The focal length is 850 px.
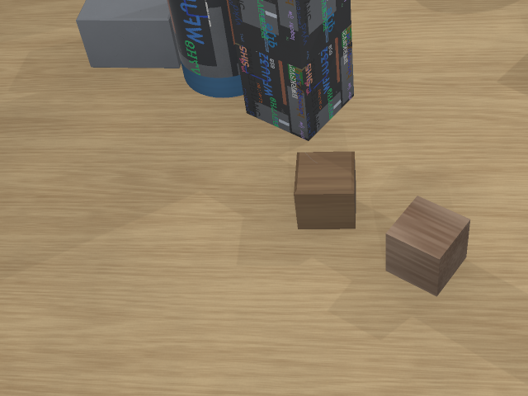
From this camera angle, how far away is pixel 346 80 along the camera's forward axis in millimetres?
467

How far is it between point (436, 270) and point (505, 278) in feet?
0.127

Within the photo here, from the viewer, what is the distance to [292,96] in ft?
1.457

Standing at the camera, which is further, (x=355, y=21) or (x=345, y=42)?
(x=355, y=21)

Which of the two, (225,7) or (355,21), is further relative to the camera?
(355,21)

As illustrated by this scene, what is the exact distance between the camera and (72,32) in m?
0.555

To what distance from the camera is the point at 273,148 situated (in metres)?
0.461

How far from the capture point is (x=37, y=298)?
1.338 feet

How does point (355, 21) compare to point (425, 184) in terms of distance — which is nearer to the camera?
point (425, 184)

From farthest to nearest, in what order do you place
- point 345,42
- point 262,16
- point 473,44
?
point 473,44
point 345,42
point 262,16

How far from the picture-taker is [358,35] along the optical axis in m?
0.521

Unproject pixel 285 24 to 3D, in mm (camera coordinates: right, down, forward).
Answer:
(10, -84, 410)

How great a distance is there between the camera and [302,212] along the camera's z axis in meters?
0.408

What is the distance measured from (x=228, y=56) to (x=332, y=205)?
0.120 m

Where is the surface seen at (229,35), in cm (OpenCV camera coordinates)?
(-1.9, -8.9, 46.2)

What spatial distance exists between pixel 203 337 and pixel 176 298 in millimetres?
27

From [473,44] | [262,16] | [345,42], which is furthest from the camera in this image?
[473,44]

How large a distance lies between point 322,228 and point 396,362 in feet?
0.268

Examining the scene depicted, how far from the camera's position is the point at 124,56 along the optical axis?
51.6 cm

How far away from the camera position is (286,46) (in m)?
0.420

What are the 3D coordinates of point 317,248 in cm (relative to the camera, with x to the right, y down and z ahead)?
(2.6, 2.5, 41.0)

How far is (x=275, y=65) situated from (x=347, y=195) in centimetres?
8.4

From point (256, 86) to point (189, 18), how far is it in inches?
2.02
